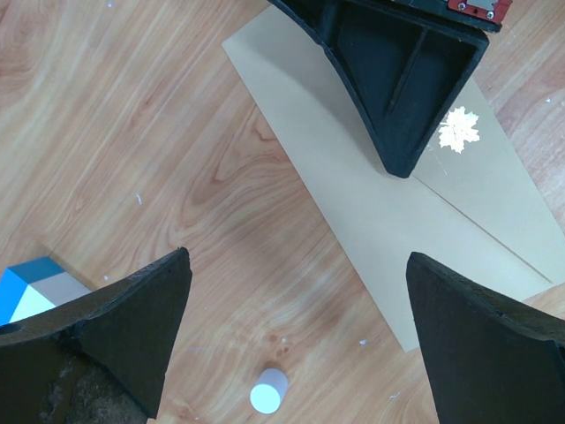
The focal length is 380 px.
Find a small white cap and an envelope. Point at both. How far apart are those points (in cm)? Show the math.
Small white cap: at (270, 389), depth: about 23.5 cm
Envelope: at (464, 214), depth: about 21.7 cm
Gap in the image plane: about 15.5 cm
Depth gap = 23.5 - 21.7 = 1.8 cm
Total distance = sqrt(gap in the image plane^2 + depth gap^2) = sqrt(15.5^2 + 1.8^2) = 15.6 cm
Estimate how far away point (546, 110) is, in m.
0.202
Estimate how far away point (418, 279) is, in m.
0.135
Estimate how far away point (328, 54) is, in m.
0.163
